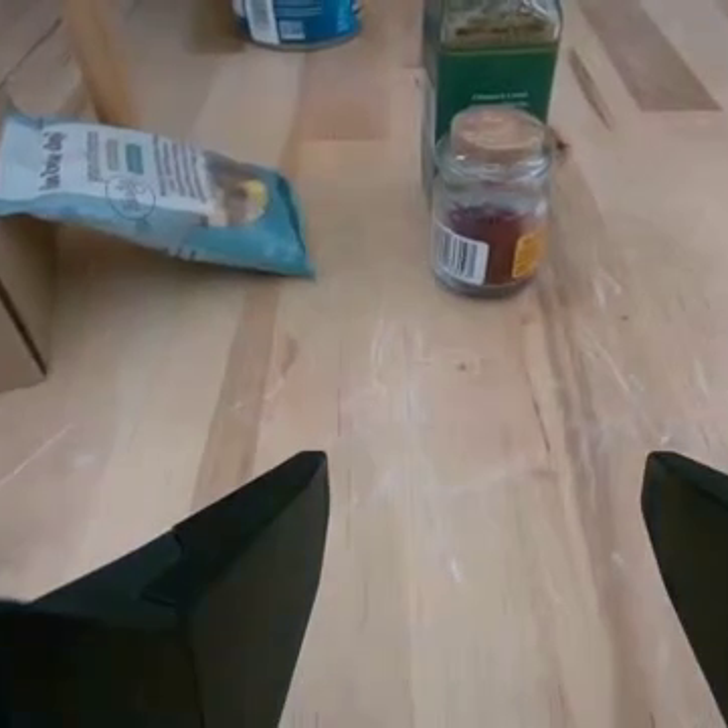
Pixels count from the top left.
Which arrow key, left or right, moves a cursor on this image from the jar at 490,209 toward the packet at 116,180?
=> left
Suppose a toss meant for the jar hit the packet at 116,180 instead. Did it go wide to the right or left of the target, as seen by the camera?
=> left
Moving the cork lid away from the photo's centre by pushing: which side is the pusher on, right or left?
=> left
